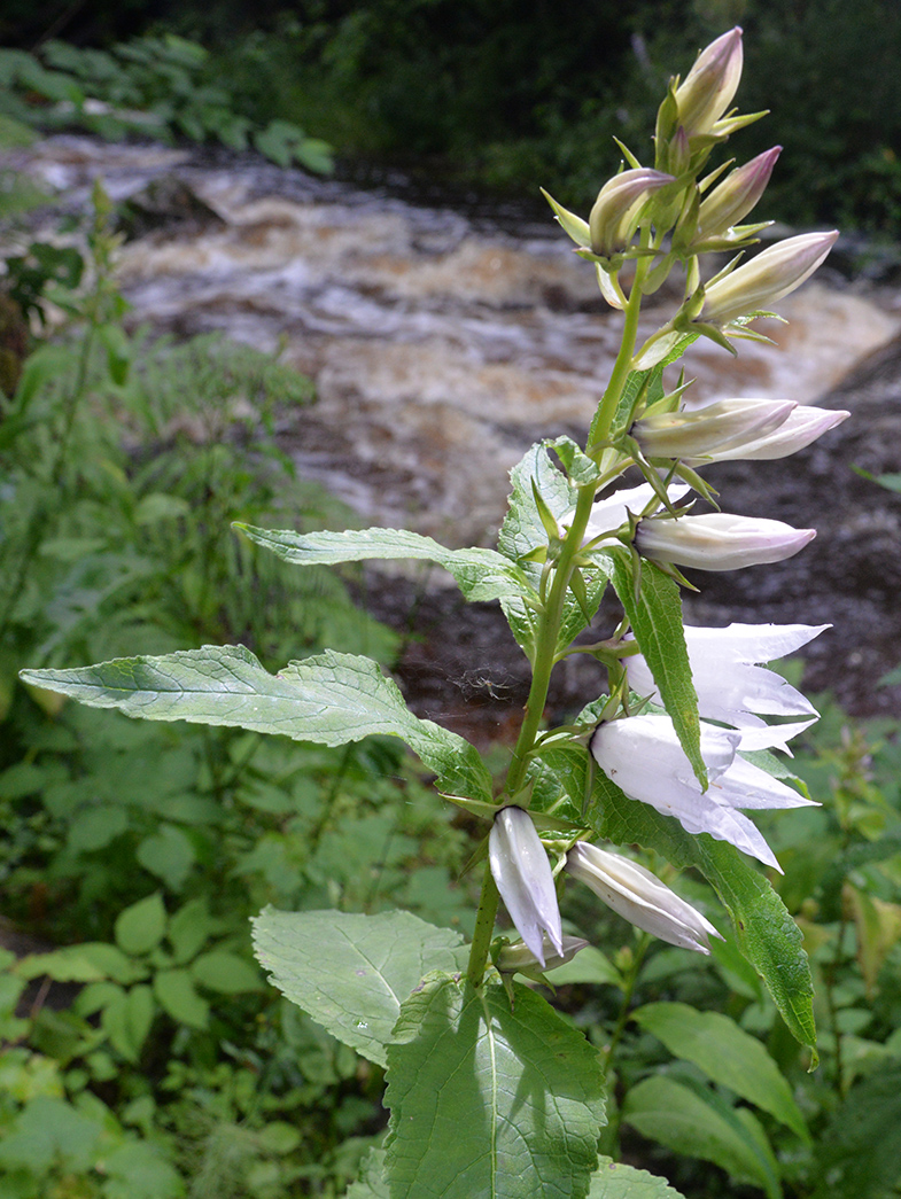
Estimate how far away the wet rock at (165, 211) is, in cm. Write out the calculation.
Endpoints: (116, 227), (217, 212)
Real size ≈ 26.5 cm
Apparent size = √((217 − 116)² + (227 − 212)²) = 102 px
Focal length ≈ 1080 px
Distance from the camera = focal length × real size / apparent size = 1080 × 26.5 / 102 = 280.6 cm
